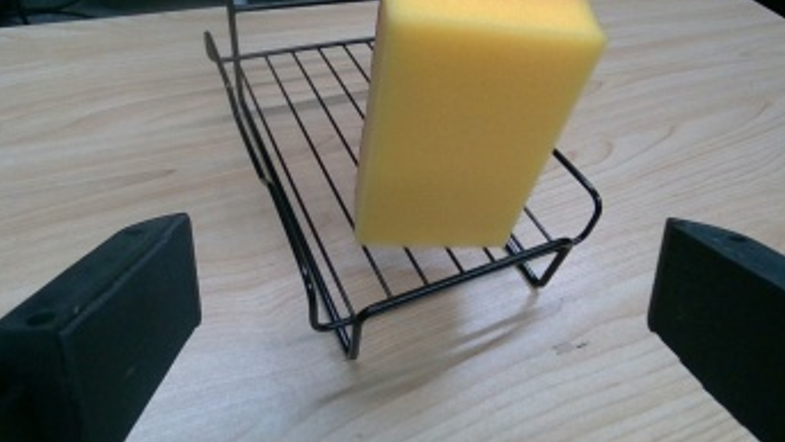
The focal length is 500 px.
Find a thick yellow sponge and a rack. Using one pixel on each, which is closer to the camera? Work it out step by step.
Thick yellow sponge: at (488, 46), depth ≈ 15.0 cm
Rack: at (296, 85), depth ≈ 34.8 cm
Depths: 15.0 < 34.8
Closer to the camera: thick yellow sponge
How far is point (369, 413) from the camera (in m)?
0.208
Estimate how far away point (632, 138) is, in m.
0.352
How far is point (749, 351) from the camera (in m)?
0.072
